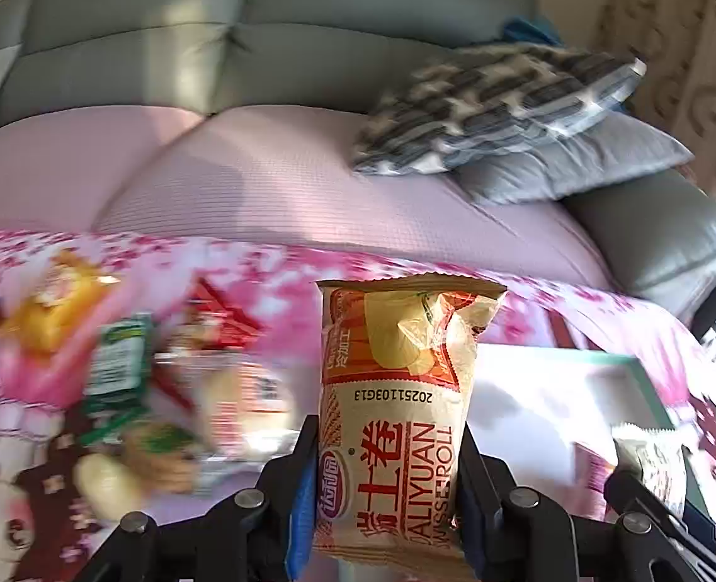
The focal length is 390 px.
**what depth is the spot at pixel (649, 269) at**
About 45.5 centimeters.

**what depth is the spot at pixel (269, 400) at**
About 20.2 centimeters.

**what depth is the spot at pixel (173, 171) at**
About 47.9 centimeters.

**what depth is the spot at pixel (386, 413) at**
About 8.9 centimeters.

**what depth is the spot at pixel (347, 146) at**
About 57.7 centimeters.

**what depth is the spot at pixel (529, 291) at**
About 39.5 centimeters.

